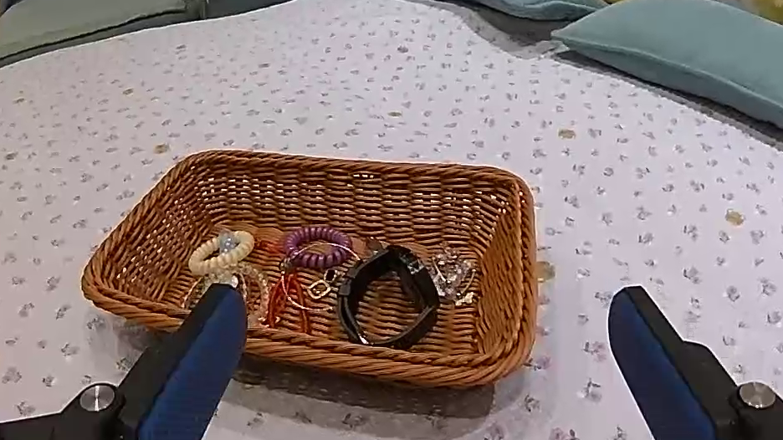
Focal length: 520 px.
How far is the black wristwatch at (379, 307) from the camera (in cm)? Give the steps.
Actual span ≈ 6.2 cm
Edge pixels: (343, 330), (430, 276)
Span in the image = √((430 − 343)² + (330 − 276)²) = 102 px
Distance = focal length × actual span ÷ span in the image = 520 × 6.2 ÷ 102 = 31.6 cm
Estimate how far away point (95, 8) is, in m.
1.277
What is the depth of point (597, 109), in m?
0.639
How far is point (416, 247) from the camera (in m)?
0.392
